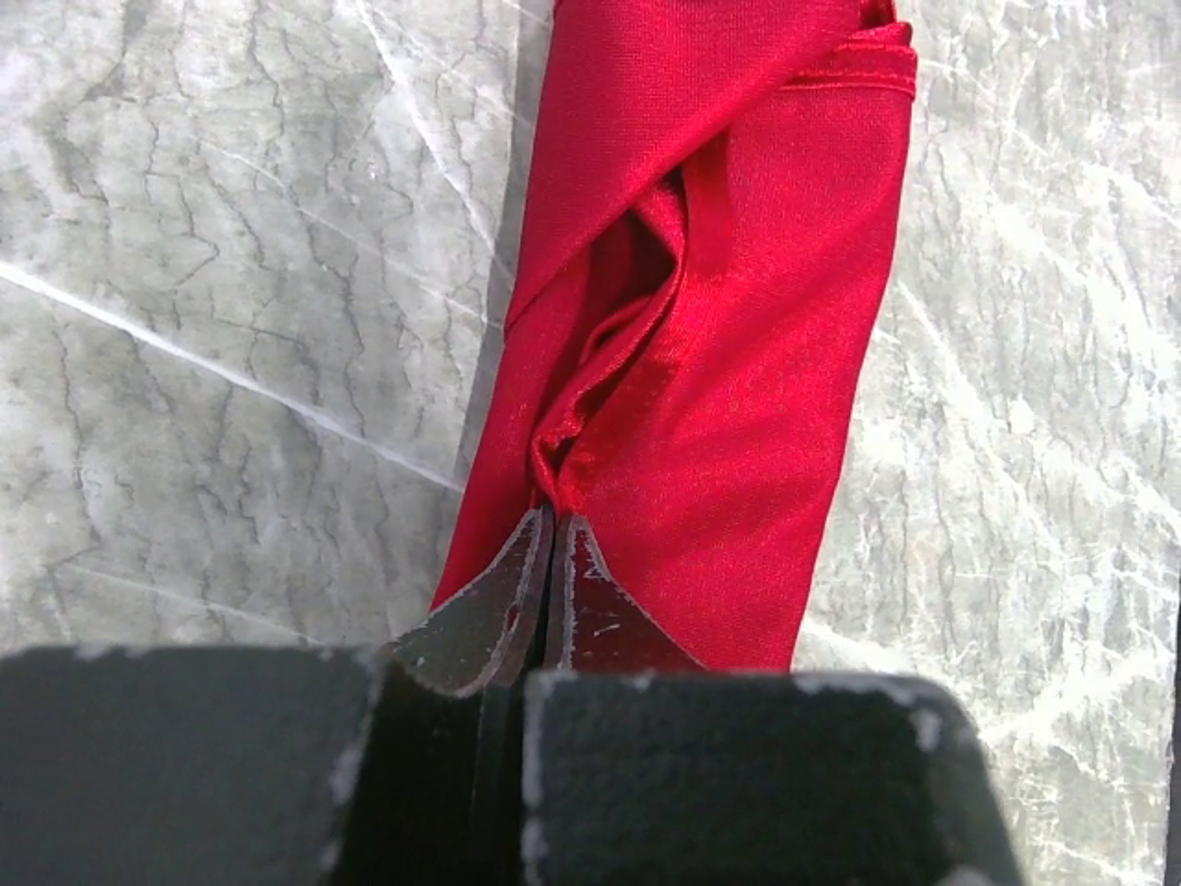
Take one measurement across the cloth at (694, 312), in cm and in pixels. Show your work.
Physical size: about 7.7 cm
Edge pixels: (520, 277), (865, 347)
Size in pixels = sqrt((865 - 520)^2 + (347 - 277)^2) = 352 px
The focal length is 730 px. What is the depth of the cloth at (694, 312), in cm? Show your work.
Depth = focal length * physical size / size in pixels = 730 * 7.7 / 352 = 16.0 cm
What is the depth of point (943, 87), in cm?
19.1
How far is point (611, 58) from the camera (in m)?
0.14
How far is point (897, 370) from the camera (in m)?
0.19
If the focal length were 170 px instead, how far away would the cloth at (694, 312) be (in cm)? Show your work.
Depth = focal length * physical size / size in pixels = 170 * 7.7 / 352 = 3.7 cm
